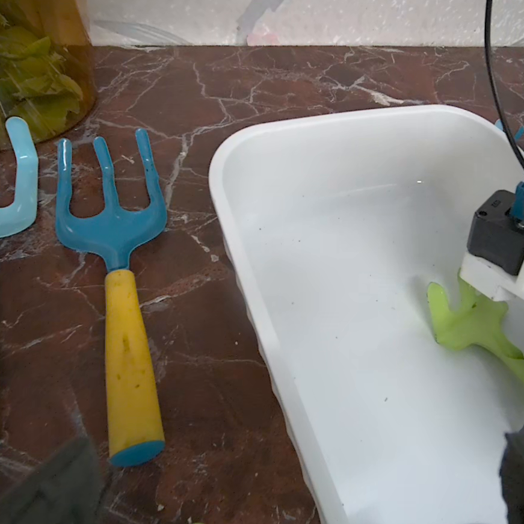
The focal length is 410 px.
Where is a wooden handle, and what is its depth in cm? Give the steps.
Position in the image: (130, 383)
Edges: (127, 270), (137, 464)
Size in the image = √((137 - 127)² + (464 - 270)²) = 194 px
Real size ≈ 10.1 cm
Depth = focal length · real size / size in the image = 410 · 10.1 / 194 = 21.3 cm
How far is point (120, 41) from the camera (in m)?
0.435
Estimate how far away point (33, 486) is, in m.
0.076
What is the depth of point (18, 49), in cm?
28.4
